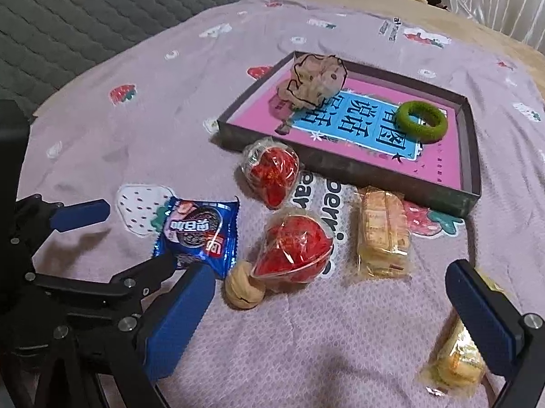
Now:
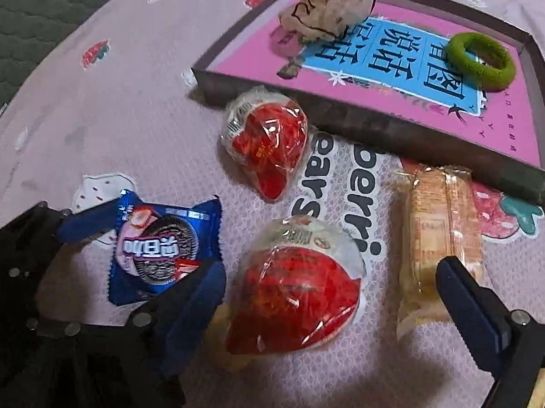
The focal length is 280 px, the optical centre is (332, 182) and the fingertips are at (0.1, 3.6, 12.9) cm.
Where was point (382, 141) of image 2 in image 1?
[345, 176]
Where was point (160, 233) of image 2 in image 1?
[197, 216]
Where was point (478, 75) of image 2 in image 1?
[417, 132]
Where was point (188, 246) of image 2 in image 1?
[216, 224]
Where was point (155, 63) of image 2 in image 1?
[178, 110]
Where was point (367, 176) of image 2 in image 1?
[335, 197]
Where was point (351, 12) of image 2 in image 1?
[327, 88]
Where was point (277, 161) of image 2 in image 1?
[280, 182]
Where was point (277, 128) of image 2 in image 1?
[281, 162]
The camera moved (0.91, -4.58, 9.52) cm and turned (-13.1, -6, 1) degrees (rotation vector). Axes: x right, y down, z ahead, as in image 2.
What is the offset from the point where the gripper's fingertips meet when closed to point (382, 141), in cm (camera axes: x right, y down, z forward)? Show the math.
Match in image 1: (345, 176)
Lens distortion: small
With the camera's turn undone = (345, 176) rotated by (13.1, 6, -1) degrees = (375, 110)
Shift in y = 110 - 141 = -31 px
Pixels from centre = 110 - 182 = -72 px
Depth = (focal length * move down - pixels from centre * move ahead) / shift = (280 * (-4.58) - (-72) * 9.52) / (-31) = (-1282.4 - (-685.44)) / (-31) = -596.96 / (-31) = 19.3 cm
Right of the camera = (x - centre x) * depth / focal length = (382 - 332) * 19.3 / 280 = 3.4 cm
Down from the camera = (y - centre y) * depth / focal length = (141 - 182) * 19.3 / 280 = -2.8 cm
From the fingertips = (right, down, depth) - fingertips = (3.4, -2.8, 19.3) - (0.1, 3.6, 12.9) = (3.3, -6.4, 6.4) cm
If I closed now, would that point be between the fingertips? no
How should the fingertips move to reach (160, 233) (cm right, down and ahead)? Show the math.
Match in image 1: (197, 216)
Lens distortion: too large to triangulate
Depth by eye ≈ 13.0 cm
Right of the camera ≈ -9.4 cm
Down from the camera ≈ 2.7 cm
From the fingertips = (right, down, depth) - fingertips = (-9.4, 2.7, 13.0) - (0.1, 3.6, 12.9) = (-9.5, -0.9, 0.1) cm
If I closed now, would that point be between the fingertips? no
